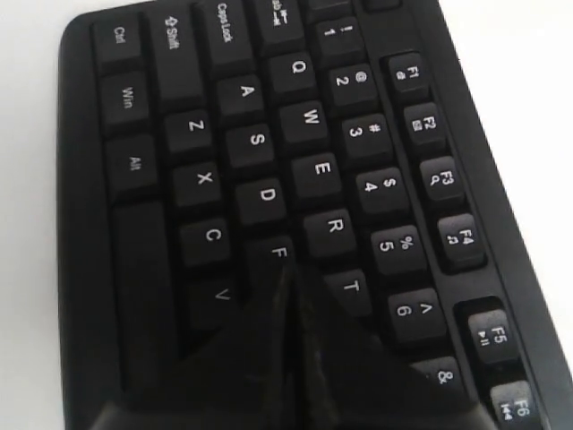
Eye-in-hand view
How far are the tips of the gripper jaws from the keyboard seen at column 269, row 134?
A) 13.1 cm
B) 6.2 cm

B

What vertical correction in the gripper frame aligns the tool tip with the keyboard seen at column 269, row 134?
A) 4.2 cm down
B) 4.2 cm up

B

